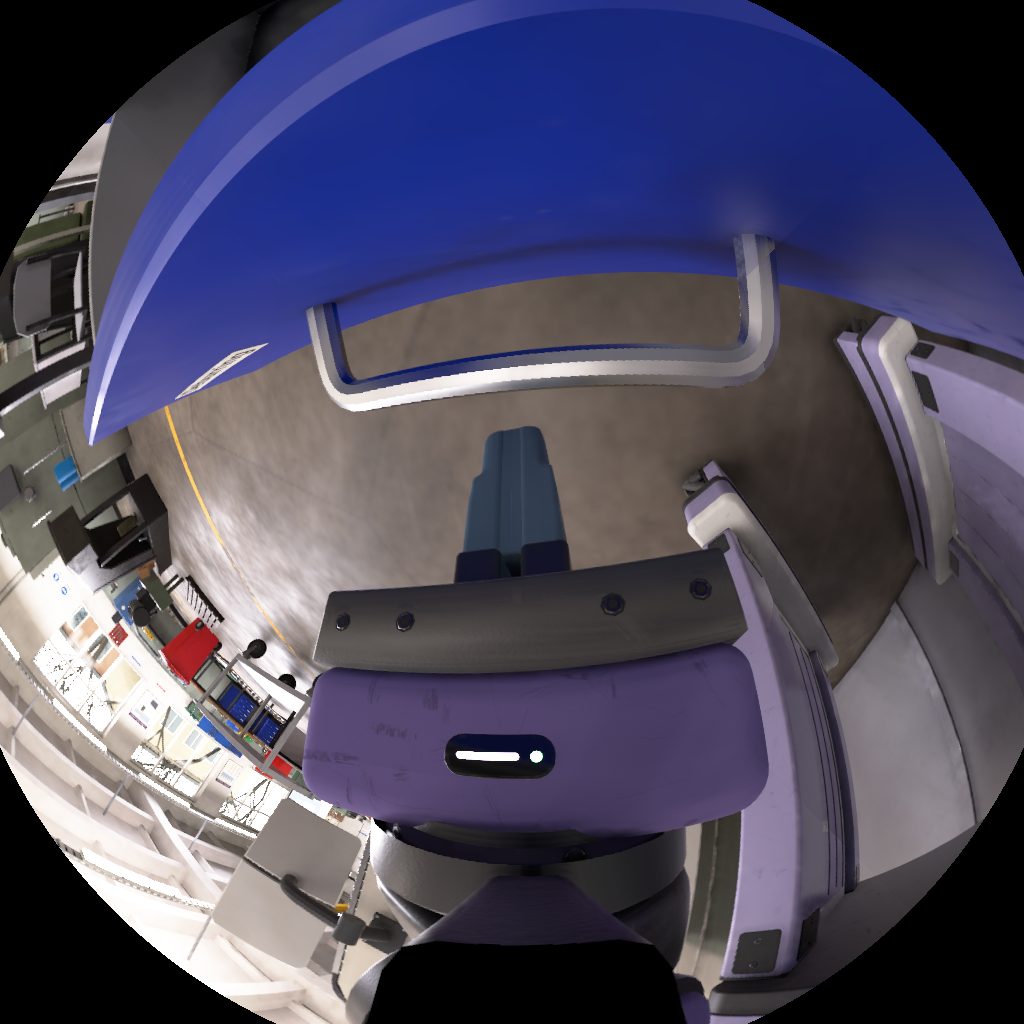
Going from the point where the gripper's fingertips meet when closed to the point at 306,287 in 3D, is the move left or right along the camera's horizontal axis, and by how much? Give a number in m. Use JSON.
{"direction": "left", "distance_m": 0.060}

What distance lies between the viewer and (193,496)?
1413 mm

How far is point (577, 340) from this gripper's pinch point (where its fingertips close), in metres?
0.563

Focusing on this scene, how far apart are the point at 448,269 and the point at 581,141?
8.2 cm

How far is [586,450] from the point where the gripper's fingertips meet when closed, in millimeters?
598

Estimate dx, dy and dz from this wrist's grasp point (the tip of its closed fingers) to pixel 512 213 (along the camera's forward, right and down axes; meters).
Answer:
(-0.080, -0.004, -0.043)

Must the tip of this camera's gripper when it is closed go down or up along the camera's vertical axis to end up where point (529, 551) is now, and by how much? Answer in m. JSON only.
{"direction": "down", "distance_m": 0.027}

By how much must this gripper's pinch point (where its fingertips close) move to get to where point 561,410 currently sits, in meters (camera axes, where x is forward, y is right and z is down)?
(0.537, 0.097, -0.190)

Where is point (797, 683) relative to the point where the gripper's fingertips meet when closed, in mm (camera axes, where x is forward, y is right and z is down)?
(151, 356, 234)

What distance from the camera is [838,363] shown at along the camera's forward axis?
417 mm

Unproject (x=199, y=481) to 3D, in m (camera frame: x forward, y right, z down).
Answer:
(1.294, -1.706, -0.166)

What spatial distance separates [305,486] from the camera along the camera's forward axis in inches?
39.77

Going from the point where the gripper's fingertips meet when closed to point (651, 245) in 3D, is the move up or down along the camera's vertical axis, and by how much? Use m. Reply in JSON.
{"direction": "up", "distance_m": 0.064}

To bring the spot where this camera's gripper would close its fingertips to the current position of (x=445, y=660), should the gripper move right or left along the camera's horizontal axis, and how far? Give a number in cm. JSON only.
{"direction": "left", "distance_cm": 1.7}

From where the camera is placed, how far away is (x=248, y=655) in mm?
2105

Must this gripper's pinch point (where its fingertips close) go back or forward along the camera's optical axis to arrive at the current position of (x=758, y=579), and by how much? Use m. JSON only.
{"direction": "forward", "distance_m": 0.289}

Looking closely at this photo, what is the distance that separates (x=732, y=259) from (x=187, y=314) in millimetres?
160

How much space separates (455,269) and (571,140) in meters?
0.084

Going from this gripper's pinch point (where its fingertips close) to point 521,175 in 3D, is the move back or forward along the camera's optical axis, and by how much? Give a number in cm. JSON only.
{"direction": "back", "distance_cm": 9.7}

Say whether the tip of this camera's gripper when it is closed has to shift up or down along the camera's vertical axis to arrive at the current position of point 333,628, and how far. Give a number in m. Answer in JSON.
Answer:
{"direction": "down", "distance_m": 0.045}
